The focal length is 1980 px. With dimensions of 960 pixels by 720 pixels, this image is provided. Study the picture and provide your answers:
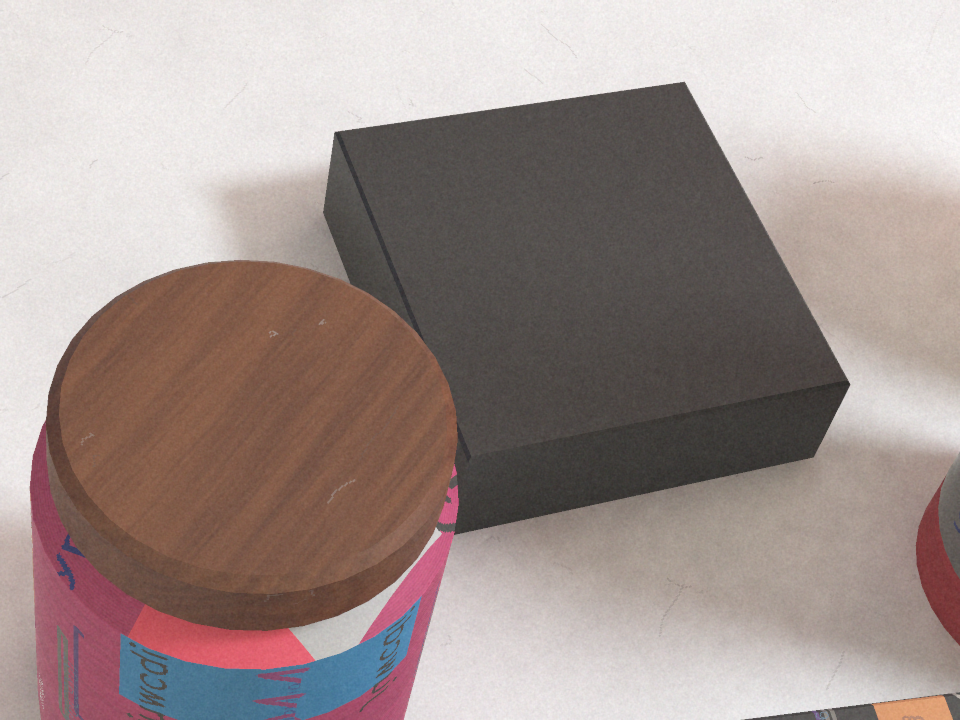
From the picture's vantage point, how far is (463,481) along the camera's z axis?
1.314 feet

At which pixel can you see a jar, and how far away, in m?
(240, 502), 0.301 m

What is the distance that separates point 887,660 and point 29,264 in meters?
0.207

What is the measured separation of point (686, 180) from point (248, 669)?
18.9 centimetres

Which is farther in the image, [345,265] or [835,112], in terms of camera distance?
[835,112]

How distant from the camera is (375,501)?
0.999 feet

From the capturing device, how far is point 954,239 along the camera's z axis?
19.46 inches

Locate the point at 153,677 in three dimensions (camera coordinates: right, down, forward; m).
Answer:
(-0.051, 0.050, 0.312)

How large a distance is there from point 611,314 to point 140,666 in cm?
15.0

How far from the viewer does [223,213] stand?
462 mm

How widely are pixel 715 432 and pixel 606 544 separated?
3.3 cm

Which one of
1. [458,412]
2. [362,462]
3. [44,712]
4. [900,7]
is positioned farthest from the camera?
[900,7]

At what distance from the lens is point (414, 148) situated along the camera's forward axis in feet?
1.457

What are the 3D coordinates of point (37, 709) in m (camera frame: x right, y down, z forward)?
(-0.085, 0.067, 0.379)

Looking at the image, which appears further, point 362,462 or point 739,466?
point 739,466

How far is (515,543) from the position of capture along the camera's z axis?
16.50 inches

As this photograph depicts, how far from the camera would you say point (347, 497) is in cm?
30.4

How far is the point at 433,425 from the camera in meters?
0.315
